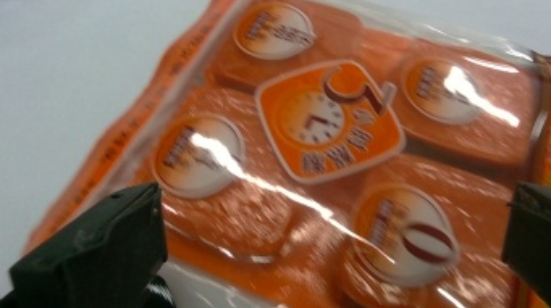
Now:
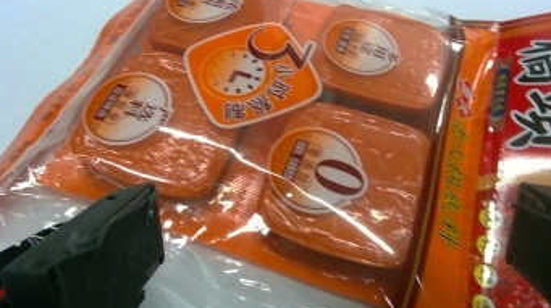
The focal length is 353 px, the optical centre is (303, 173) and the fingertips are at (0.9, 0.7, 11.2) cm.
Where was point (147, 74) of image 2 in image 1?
[217, 116]
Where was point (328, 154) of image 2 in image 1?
[415, 215]
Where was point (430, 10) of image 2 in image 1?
[509, 44]
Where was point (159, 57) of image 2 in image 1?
[228, 96]
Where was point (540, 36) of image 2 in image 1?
out of view
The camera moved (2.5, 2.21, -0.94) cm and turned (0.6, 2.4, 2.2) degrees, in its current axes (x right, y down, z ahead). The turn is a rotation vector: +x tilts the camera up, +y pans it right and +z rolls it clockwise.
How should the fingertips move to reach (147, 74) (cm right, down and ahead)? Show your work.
In image 1: (217, 116)
Lens distortion: small
With the camera's turn undone = (217, 116) rotated by (-0.6, -2.4, -2.2) degrees = (199, 123)
Disparity in x = 199 - 147 = 52 px
Pixels from centre = 199 - 303 = -104 px
Depth = (focal length · move right - pixels from centre · move ahead) / disparity = (353 · 2.5 - (-104) · (-0.94)) / 52 = (882.5 - 97.76) / 52 = 784.74 / 52 = 15.1 cm
Right of the camera = (x - centre x) · depth / focal length = (147 - 303) · 15.1 / 353 = -6.7 cm
Down from the camera = (y - centre y) · depth / focal length = (74 - 173) · 15.1 / 353 = -4.2 cm
Offset = (right, down, depth) - fingertips = (-6.7, -4.2, 15.1) - (0.9, 0.7, 11.2) = (-7.6, -4.9, 3.9) cm
Is that point where the fingertips would close? no
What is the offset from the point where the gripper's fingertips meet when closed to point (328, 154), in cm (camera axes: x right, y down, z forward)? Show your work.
In image 1: (415, 215)
Lens distortion: small
With the camera's turn undone = (415, 215) rotated by (-0.6, -2.4, -2.2) degrees = (401, 214)
Disparity in x = 401 - 328 = 73 px
Pixels from centre = 401 - 303 = 98 px
Depth = (focal length · move right - pixels from centre · move ahead) / disparity = (353 · 2.5 - 98 · (-0.94)) / 73 = (882.5 - (-92.12)) / 73 = 974.62 / 73 = 13.4 cm
Right of the camera = (x - centre x) · depth / focal length = (328 - 303) · 13.4 / 353 = 0.9 cm
Down from the camera = (y - centre y) · depth / focal length = (154 - 173) · 13.4 / 353 = -0.7 cm
Offset = (right, down, depth) - fingertips = (0.9, -0.7, 13.4) - (0.9, 0.7, 11.2) = (0.0, -1.4, 2.2) cm
Is that point where the fingertips would close? no
